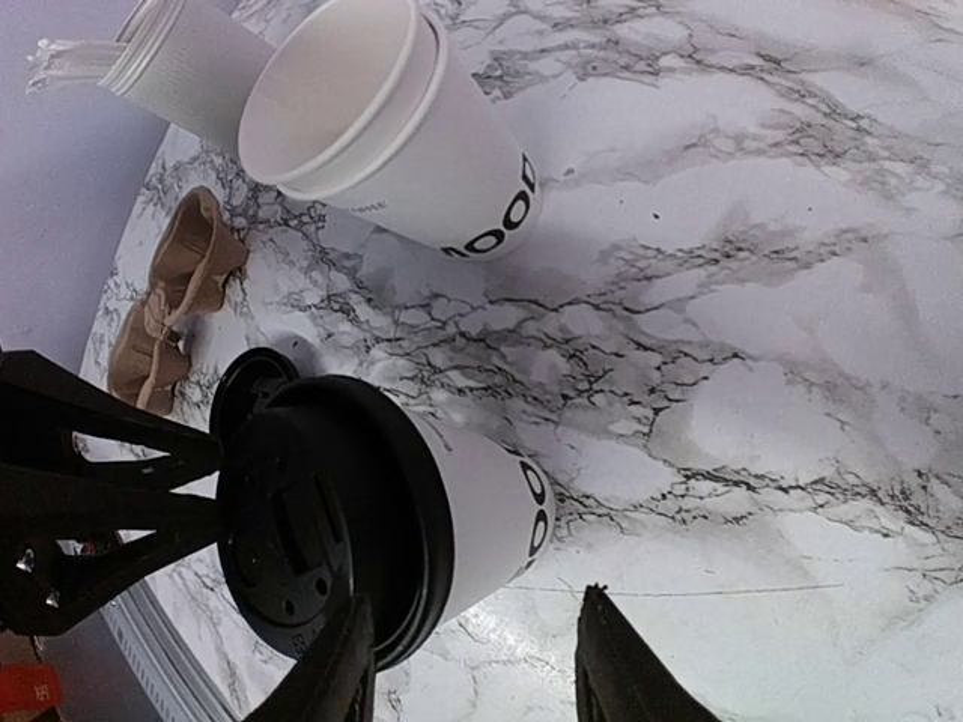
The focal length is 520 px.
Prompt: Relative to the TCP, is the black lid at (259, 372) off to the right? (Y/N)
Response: N.

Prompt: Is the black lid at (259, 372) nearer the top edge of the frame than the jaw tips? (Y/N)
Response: Y.

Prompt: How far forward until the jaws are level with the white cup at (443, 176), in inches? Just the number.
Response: 5.2

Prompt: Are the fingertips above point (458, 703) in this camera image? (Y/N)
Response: Y.

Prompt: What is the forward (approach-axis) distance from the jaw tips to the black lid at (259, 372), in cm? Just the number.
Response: 22.6

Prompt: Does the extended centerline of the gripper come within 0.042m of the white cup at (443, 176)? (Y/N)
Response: N.

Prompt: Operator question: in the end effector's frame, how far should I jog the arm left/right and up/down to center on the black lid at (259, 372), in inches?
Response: 5.4 to the left, 2.5 down

